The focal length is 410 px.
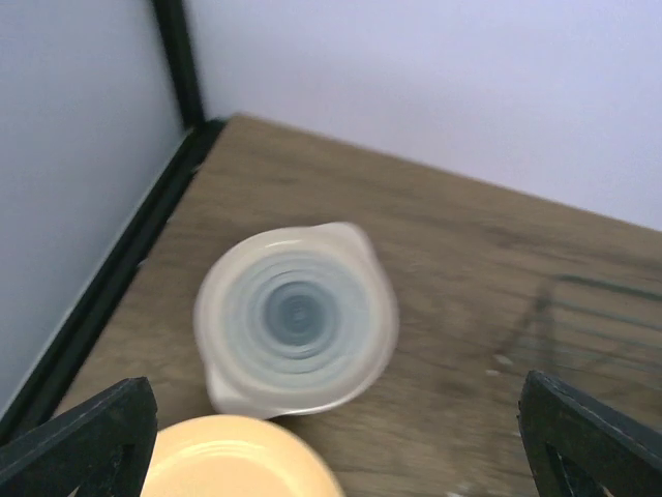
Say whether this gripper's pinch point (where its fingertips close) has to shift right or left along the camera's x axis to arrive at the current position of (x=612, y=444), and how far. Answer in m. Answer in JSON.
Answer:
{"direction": "right", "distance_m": 0.043}

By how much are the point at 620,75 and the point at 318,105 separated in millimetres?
320

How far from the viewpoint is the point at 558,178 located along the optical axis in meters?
0.502

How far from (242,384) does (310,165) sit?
0.940 feet

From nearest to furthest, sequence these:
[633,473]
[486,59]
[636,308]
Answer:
[633,473] < [486,59] < [636,308]

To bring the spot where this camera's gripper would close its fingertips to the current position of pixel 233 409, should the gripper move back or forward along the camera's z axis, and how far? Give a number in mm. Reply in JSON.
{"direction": "forward", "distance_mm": 251}

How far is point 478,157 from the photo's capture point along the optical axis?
510 millimetres

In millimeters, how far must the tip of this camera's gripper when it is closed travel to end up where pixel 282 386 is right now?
283

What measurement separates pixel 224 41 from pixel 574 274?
49.4 centimetres

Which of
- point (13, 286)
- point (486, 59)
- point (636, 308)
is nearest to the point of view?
point (13, 286)

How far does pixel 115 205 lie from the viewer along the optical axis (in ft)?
1.507

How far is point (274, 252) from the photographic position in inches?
17.05

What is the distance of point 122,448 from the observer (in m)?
0.081

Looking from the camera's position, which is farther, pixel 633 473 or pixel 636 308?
pixel 636 308

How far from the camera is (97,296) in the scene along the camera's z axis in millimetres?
427

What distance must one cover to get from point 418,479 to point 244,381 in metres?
0.172

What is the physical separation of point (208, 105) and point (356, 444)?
18.37 inches

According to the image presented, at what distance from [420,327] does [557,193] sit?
272mm

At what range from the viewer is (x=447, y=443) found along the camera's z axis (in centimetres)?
36.4

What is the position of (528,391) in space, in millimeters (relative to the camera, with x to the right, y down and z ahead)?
(44, 32, 91)

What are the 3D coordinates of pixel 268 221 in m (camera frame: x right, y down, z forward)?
(-0.077, -0.036, 0.469)

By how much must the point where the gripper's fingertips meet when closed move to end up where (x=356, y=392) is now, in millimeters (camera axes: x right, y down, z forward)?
(18, 89, 261)

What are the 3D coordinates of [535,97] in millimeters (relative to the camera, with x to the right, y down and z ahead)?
(211, -162, 423)

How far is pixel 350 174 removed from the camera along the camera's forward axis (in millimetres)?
518

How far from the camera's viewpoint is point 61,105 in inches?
13.59

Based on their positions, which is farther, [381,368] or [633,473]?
[381,368]
